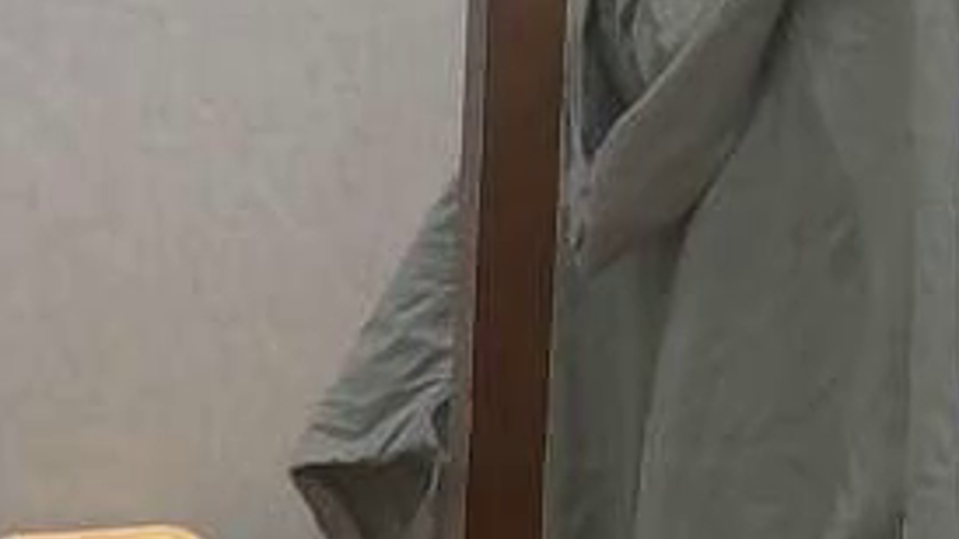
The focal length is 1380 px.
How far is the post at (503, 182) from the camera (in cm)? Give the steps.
True span ≈ 3.9 cm
Edge pixels: (463, 181), (557, 185)
Apparent span = √((557 - 463)² + (185 - 181)²) = 94 px
Depth = focal length · true span / apparent span = 1380 · 3.9 / 94 = 57.3 cm
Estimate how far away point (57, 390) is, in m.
2.043
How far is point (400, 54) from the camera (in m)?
2.265
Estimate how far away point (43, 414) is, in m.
2.034
